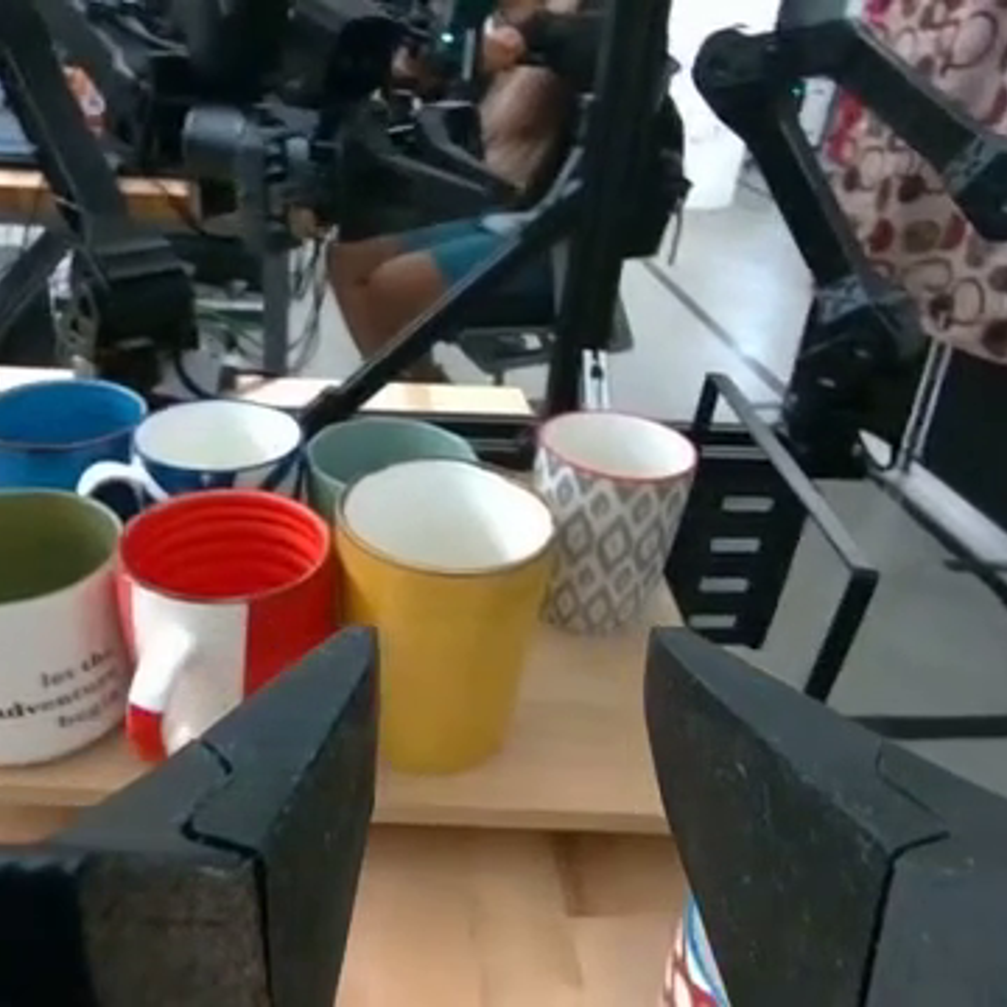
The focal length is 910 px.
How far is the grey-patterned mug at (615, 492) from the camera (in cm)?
51.1
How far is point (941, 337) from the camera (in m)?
2.636
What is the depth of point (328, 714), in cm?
7.9
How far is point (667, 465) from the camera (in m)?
0.482
